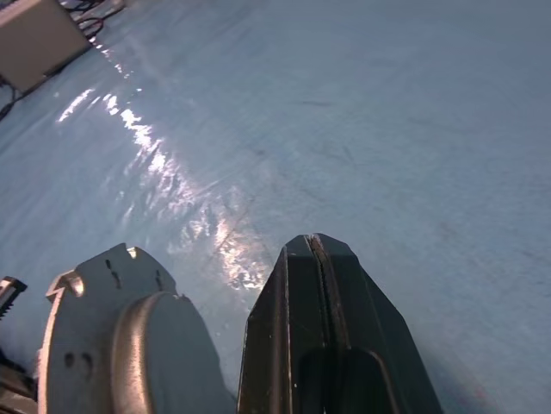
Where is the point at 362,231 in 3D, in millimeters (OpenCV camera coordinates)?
(51, 13, 193)

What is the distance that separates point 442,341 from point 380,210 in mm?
78

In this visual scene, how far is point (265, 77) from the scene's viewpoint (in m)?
0.338

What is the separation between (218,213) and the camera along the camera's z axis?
24.9cm

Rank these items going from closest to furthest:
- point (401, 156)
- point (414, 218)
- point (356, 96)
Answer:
1. point (414, 218)
2. point (401, 156)
3. point (356, 96)

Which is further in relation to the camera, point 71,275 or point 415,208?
point 415,208

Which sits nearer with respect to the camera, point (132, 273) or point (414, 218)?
point (132, 273)

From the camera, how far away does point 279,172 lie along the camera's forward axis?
25.1cm

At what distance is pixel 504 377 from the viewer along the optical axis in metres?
0.129

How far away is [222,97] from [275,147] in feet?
0.375

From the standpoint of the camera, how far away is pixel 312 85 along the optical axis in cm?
30.1

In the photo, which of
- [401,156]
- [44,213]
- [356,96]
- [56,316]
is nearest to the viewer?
[56,316]

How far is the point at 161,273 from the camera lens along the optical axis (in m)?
0.134

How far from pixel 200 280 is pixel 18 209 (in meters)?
0.300

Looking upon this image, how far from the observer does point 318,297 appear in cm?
6.9

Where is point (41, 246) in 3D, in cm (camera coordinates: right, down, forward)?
(-21.7, 3.5, 31.7)

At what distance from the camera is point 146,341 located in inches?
3.43

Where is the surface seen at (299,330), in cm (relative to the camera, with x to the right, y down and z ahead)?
(0.5, 2.2, 6.2)

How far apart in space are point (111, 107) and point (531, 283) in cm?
47.5

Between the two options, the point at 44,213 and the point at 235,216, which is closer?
the point at 235,216

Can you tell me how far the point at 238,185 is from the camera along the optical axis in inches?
10.21

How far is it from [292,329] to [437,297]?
119 mm

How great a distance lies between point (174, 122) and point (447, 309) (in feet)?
1.000
